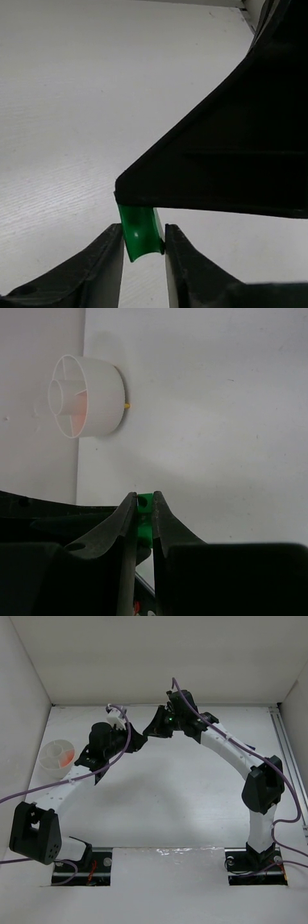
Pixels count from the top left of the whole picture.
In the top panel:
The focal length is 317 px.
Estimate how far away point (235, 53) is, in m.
0.633
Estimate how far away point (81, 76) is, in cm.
42.5
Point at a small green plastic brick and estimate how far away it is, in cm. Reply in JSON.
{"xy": [139, 230], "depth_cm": 14.4}
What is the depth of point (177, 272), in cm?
8.9
